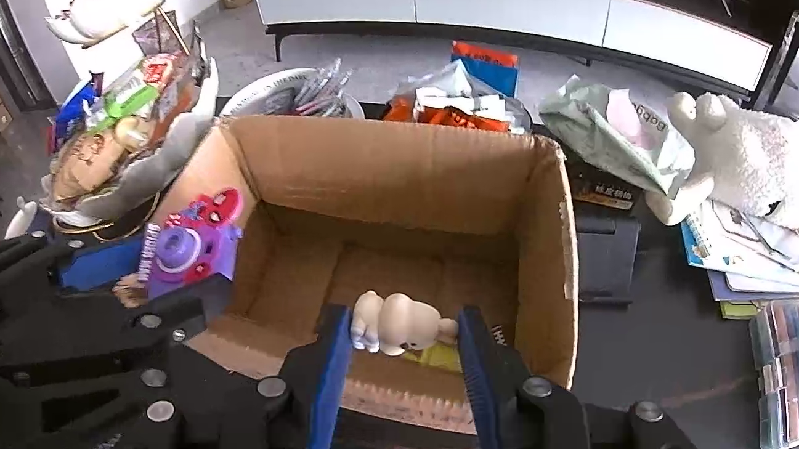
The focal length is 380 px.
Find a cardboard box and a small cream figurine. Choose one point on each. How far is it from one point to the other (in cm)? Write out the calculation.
Cardboard box: pixel (446, 216), depth ≈ 24.8 cm
Small cream figurine: pixel (392, 324), depth ≈ 11.4 cm
Difference in the image plane ≈ 4.5 cm
Depth difference = 24.8 - 11.4 = 13.4 cm
Distance = sqrt(difference in the image plane^2 + depth difference^2) = sqrt(4.5^2 + 13.4^2) = 14.1 cm
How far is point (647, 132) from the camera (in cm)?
29.1
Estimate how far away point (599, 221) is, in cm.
29.5
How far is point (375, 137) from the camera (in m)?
0.229
